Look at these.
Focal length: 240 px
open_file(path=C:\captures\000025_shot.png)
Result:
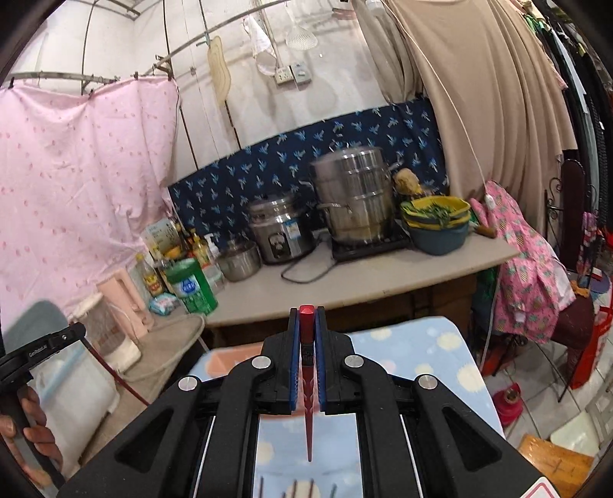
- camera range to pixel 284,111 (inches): 41.5
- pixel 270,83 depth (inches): 39.0
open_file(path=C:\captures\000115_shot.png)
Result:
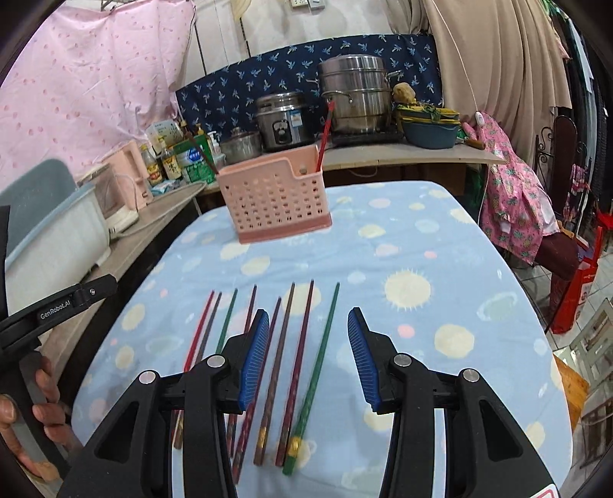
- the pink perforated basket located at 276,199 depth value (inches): 16.0
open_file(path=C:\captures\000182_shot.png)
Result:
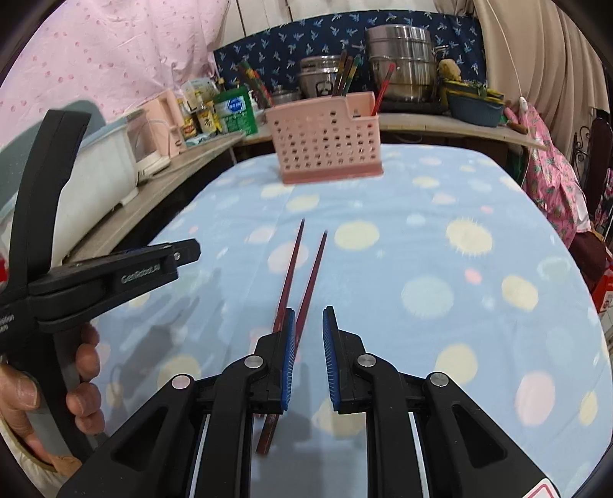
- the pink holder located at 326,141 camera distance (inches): 14.2
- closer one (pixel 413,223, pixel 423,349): pixel 423,349
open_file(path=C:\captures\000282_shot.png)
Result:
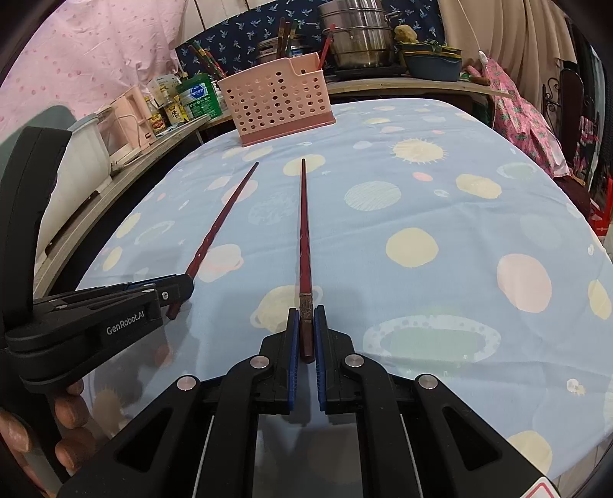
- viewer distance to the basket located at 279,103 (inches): 14.0
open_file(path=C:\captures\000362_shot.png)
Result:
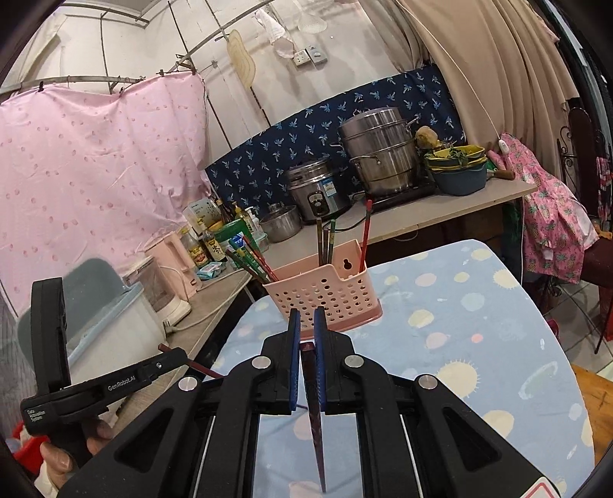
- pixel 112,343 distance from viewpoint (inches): 14.1
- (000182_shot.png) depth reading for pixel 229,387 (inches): 2.5
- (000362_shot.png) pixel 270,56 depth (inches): 39.6
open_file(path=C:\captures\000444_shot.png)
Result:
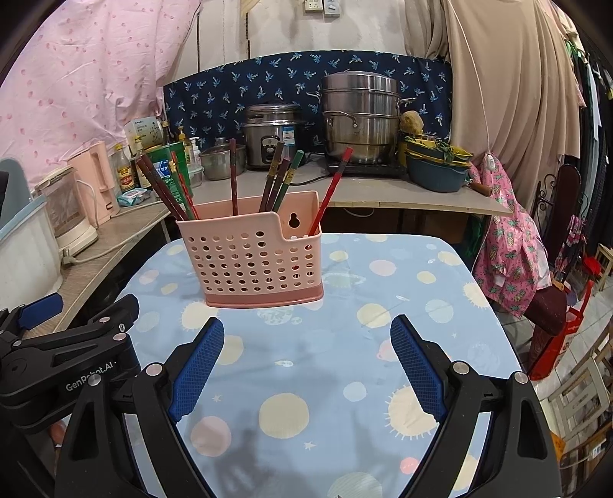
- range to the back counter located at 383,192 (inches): 25.4
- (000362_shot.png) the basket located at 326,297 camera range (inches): 16.5
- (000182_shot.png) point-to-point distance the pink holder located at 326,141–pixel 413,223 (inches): 7.9
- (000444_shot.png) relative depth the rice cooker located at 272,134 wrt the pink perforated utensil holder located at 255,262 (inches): 18.3
